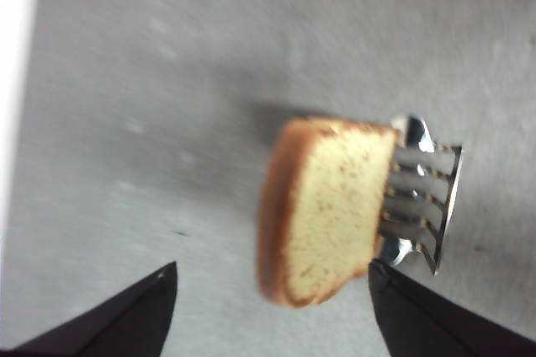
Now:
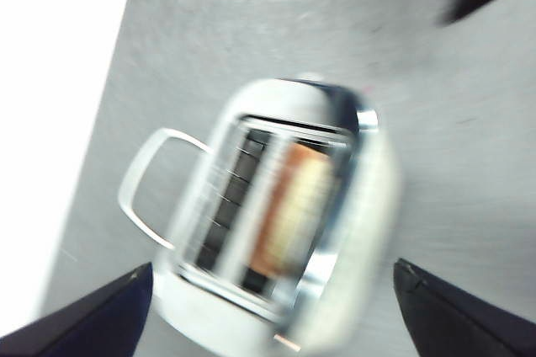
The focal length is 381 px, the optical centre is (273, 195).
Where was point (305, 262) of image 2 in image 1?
out of view
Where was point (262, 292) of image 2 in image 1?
out of view
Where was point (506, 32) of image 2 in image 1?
out of view
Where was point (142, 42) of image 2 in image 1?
out of view
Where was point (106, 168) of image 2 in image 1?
out of view
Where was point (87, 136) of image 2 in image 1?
out of view
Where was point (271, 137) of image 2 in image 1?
out of view
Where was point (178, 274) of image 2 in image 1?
out of view
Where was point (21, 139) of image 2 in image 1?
out of view
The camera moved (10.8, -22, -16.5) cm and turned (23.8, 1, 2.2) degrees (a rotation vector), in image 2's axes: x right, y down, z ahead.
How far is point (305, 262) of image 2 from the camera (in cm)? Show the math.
Same point in image 1: out of view, so can't triangulate
Depth by eye: about 30.4 cm
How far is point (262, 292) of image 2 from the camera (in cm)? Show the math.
Same point in image 1: out of view, so can't triangulate
Depth by eye: about 31.1 cm
